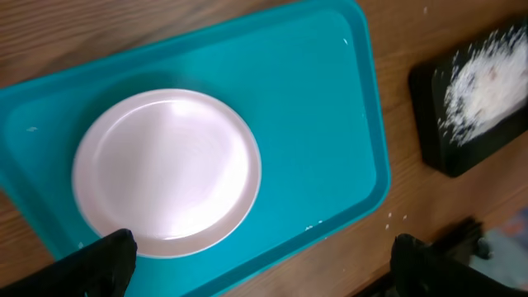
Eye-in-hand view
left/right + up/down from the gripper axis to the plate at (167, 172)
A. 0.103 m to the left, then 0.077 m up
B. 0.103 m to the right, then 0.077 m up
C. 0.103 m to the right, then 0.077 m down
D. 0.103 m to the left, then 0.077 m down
D
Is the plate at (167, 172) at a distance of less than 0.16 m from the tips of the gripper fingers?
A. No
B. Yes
A
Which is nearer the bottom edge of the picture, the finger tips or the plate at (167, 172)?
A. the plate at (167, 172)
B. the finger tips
B
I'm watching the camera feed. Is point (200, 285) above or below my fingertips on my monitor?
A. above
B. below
B
